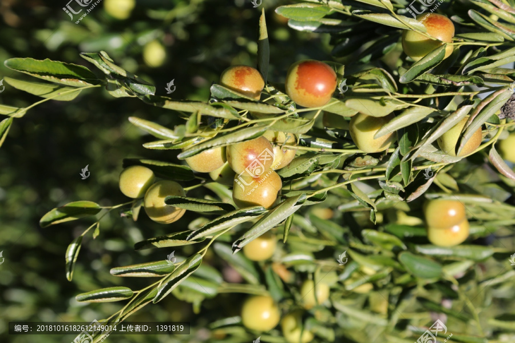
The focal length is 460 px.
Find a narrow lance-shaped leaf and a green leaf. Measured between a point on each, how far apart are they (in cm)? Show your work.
Narrow lance-shaped leaf: pixel (70, 212), depth ≈ 27.5 cm
Green leaf: pixel (55, 71), depth ≈ 23.7 cm
Difference across the image ≈ 7.6 cm
Depth difference = 27.5 - 23.7 = 3.8 cm
Distance = sqrt(difference across the image^2 + depth difference^2) = sqrt(7.6^2 + 3.8^2) = 8.5 cm
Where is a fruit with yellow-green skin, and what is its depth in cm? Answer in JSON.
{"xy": [426, 43], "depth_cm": 25.0}
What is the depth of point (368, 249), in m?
0.346
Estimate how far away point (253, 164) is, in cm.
23.1
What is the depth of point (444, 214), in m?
0.311
